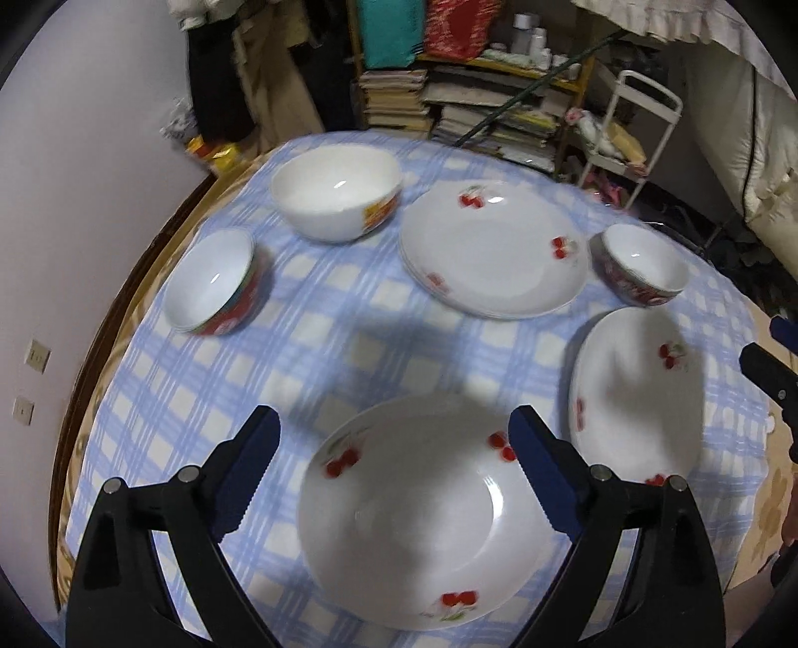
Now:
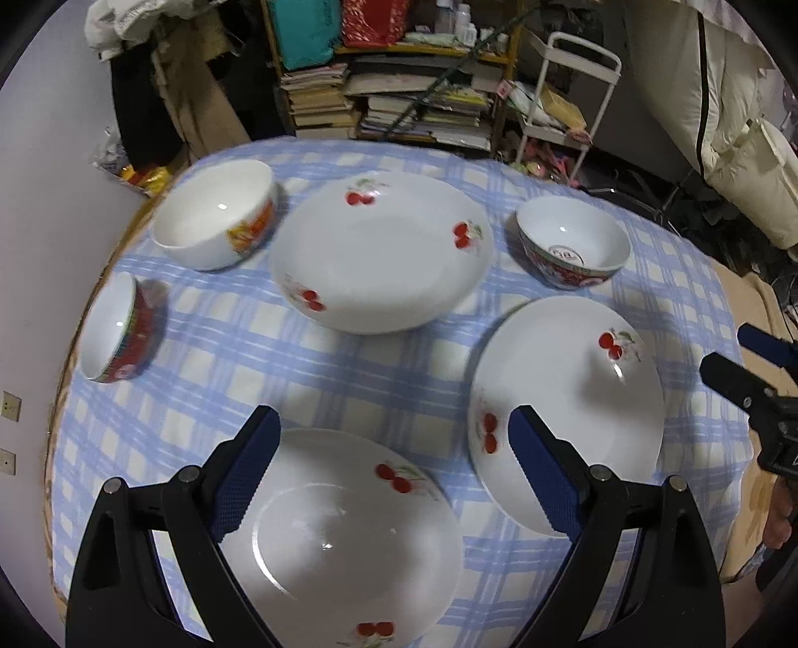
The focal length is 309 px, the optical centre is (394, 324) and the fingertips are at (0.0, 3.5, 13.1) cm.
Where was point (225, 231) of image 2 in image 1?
[361, 206]
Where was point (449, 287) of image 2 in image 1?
[551, 290]
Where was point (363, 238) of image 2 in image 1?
[478, 236]
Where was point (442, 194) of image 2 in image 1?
[543, 209]
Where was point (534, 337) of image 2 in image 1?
[615, 340]
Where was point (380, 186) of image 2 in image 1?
[489, 193]
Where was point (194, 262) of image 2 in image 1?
[312, 231]
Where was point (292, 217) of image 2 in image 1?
[412, 206]
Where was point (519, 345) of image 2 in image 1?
[604, 344]
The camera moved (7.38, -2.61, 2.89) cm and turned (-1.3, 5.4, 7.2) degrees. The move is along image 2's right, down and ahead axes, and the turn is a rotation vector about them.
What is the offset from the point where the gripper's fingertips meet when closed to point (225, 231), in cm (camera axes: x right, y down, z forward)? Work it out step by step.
Match in image 1: (361, 206)
Lens distortion: too large to triangulate
Estimated depth ≈ 21.3 cm
Right of the camera ≈ -13.6 cm
Down from the camera ≈ -7.5 cm
Offset = (right, down, depth) - fingertips = (-13.6, -7.5, 21.3) - (0.0, 3.5, 13.1) = (-13.6, -11.0, 8.2) cm
If I closed now, would that point be between the fingertips? no
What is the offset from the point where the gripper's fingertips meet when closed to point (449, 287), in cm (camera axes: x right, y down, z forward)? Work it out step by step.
Match in image 1: (551, 290)
Lens distortion: too large to triangulate
Estimated depth ≈ 24.9 cm
Right of the camera = (x - centre x) · depth / focal length = (449 - 394) · 24.9 / 309 = 4.4 cm
Down from the camera = (y - centre y) · depth / focal length = (287 - 324) · 24.9 / 309 = -3.0 cm
Offset = (right, down, depth) - fingertips = (4.4, -3.0, 24.9) - (0.0, 3.5, 13.1) = (4.4, -6.5, 11.8) cm
If I closed now, would that point be between the fingertips? no
